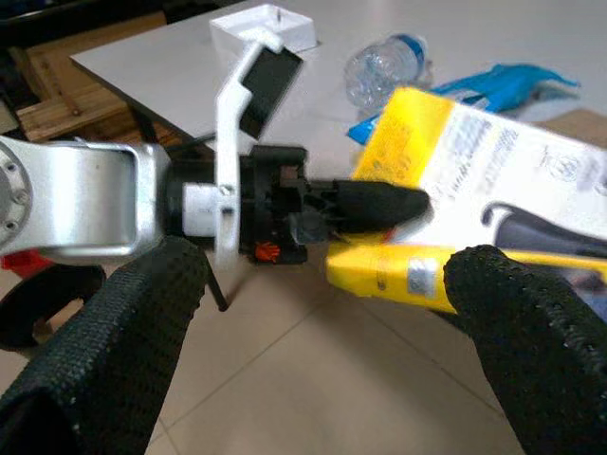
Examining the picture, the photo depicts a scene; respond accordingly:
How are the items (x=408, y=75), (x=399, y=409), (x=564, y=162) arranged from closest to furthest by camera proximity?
1. (x=564, y=162)
2. (x=408, y=75)
3. (x=399, y=409)

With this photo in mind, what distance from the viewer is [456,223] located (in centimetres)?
19.2

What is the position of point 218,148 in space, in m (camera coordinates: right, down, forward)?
(-0.036, -0.033, 0.168)

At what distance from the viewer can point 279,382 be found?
0.871 m

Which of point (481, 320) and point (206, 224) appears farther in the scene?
point (206, 224)

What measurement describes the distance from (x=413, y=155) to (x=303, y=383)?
30.20 inches

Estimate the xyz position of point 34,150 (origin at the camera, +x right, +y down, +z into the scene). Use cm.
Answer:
(-10.3, -2.8, 14.6)

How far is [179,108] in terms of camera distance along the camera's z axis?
41.1 centimetres

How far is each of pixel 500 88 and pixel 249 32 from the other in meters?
0.409

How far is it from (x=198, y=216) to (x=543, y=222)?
0.161 meters

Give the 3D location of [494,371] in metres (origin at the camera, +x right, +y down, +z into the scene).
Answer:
(0.041, 0.032, 0.080)

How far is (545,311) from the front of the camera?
0.065 meters

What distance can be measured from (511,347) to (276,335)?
922mm

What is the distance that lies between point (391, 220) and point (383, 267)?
24 mm

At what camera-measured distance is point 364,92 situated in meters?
0.321

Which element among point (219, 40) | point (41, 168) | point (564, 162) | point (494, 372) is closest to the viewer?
point (494, 372)

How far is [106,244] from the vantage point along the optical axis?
154 millimetres

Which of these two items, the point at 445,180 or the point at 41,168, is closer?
the point at 41,168

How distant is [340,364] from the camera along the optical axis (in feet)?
2.870

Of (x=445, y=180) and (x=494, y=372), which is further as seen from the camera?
(x=445, y=180)

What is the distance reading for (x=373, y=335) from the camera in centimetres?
90.7

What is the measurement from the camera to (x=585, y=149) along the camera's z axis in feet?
0.616
